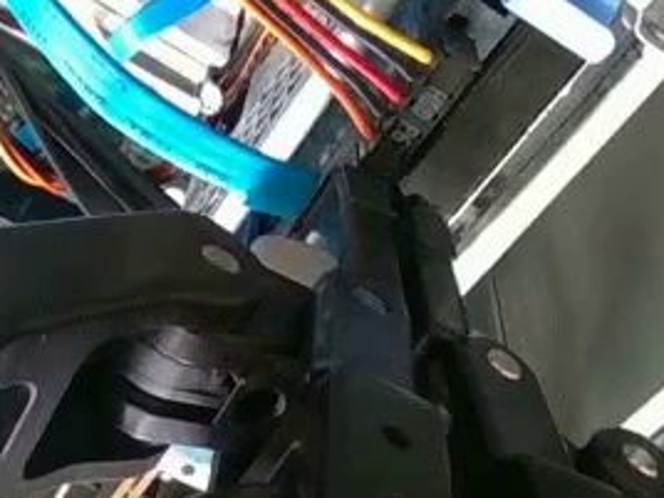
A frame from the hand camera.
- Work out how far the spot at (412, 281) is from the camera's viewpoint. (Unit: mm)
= 139
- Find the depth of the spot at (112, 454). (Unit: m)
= 0.104
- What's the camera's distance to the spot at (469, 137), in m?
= 0.161
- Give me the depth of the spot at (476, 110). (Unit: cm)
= 15.8
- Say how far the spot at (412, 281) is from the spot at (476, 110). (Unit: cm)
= 3.5
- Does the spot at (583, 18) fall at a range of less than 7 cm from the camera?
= Nope
